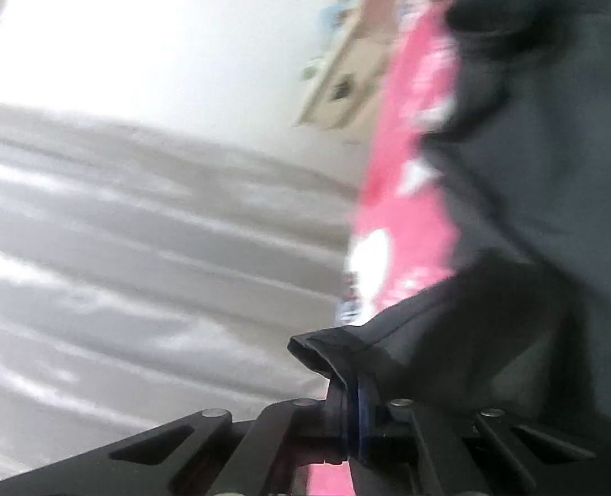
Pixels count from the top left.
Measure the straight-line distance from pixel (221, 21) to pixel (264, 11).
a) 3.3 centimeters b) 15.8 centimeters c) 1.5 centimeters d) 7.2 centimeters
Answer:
b)
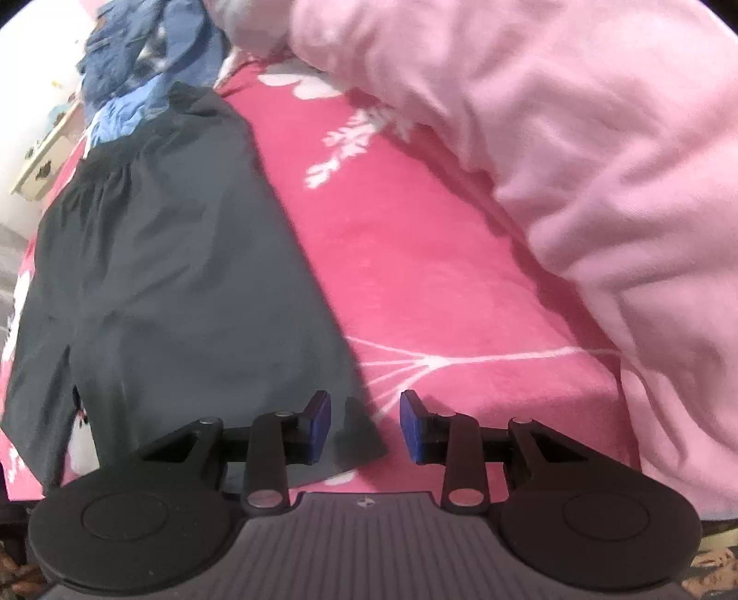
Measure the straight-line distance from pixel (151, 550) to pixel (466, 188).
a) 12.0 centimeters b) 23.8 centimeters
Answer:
b)
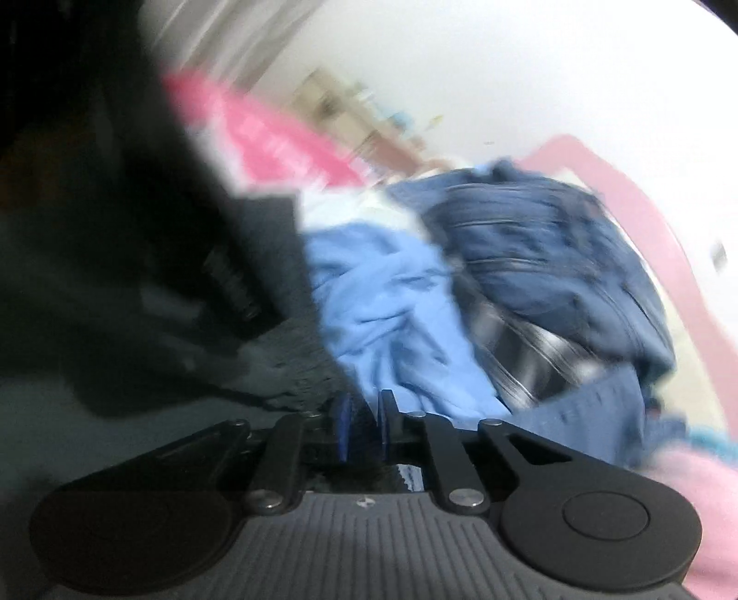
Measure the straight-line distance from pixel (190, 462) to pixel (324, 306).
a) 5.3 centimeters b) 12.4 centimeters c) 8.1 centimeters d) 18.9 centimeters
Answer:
b)
